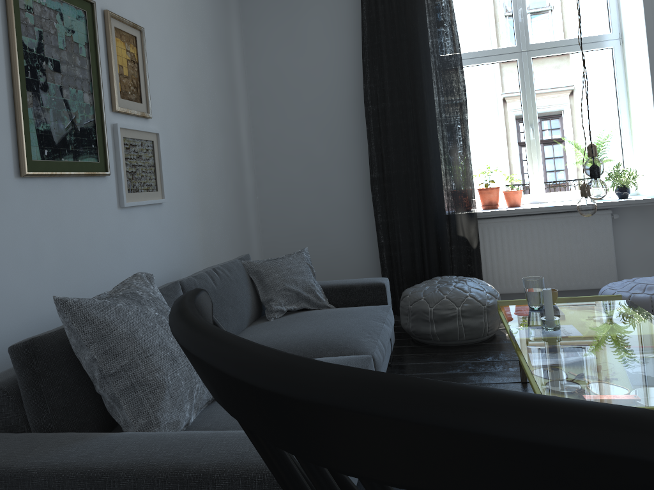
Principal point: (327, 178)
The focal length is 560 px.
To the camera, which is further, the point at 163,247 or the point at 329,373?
the point at 163,247

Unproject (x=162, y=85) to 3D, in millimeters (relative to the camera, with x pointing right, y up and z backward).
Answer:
(-953, 535, -3261)

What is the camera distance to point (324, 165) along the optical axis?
465 cm

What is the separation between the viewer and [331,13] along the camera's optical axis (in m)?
4.64

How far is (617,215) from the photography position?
4.26 meters

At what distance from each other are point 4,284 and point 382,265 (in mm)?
2937

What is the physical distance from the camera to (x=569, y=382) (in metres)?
8.53

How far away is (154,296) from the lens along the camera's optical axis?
186 cm

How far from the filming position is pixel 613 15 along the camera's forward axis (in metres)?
4.66

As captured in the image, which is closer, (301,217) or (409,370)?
(409,370)

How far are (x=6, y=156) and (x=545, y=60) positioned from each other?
4.19 meters

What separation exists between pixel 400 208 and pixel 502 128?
48.9 inches

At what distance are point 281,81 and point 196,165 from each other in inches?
55.2

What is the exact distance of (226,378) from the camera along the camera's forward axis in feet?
0.86

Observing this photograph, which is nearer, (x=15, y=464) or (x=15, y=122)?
(x=15, y=464)

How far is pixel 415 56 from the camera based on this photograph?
4.38m

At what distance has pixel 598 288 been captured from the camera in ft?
14.0

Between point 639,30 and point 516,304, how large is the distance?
540 centimetres

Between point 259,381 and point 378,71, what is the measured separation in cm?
431

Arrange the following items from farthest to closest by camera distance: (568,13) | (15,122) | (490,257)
(568,13), (490,257), (15,122)

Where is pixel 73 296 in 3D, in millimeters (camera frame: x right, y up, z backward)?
(-1042, -490, -2313)

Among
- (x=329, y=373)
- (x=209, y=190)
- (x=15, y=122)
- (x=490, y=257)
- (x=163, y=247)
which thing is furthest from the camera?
(x=490, y=257)

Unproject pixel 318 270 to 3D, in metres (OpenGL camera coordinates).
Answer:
(-0.07, -0.77, -4.66)
